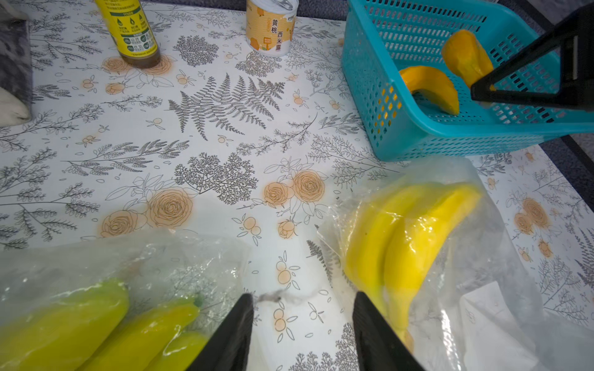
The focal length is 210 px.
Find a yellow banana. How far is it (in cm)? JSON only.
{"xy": [417, 231], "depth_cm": 15.8}
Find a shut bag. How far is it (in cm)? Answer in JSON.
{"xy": [179, 256], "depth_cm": 19.0}
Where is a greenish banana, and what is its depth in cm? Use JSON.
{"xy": [64, 321], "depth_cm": 10.4}
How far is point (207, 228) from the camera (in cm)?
20.6
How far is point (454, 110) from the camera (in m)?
0.35
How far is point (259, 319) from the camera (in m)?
0.18
